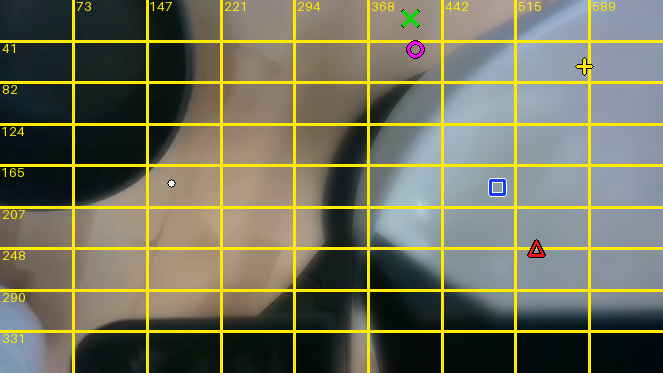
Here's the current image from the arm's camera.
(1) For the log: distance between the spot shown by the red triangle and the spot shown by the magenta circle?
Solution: 143 millimeters
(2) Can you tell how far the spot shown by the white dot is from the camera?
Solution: 233 millimeters
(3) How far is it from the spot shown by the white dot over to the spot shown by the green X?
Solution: 194 millimeters
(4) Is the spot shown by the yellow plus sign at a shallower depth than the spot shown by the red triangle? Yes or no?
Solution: Yes
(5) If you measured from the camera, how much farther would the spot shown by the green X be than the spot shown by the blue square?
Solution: 78 millimeters
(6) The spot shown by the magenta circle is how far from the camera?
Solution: 222 millimeters
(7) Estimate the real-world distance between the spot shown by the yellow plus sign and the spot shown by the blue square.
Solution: 51 millimeters
